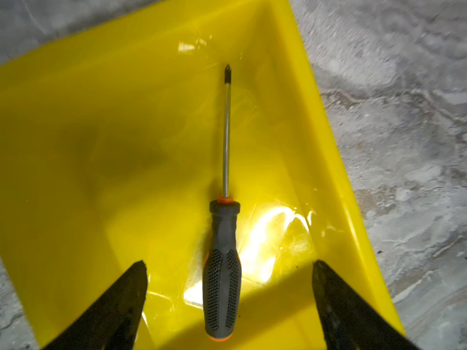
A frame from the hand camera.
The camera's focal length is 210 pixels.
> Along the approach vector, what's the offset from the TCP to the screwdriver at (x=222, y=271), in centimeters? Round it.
4
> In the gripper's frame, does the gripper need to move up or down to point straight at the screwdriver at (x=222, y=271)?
down
